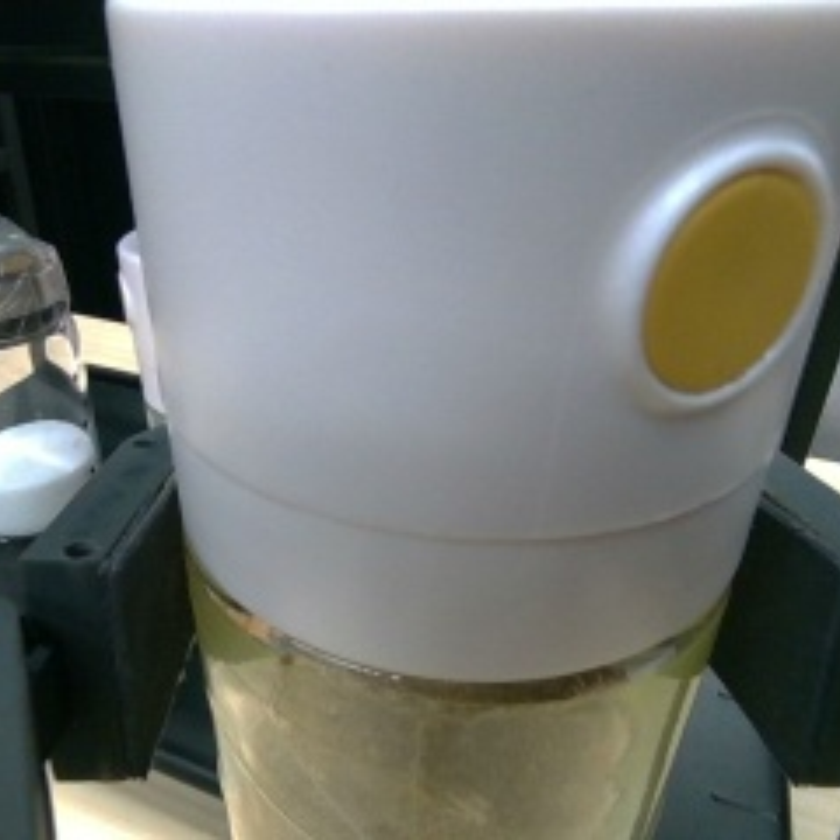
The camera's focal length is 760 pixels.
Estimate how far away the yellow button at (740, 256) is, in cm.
3.8
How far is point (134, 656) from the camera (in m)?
0.068
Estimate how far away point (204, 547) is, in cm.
6.1
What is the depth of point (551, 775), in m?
0.060
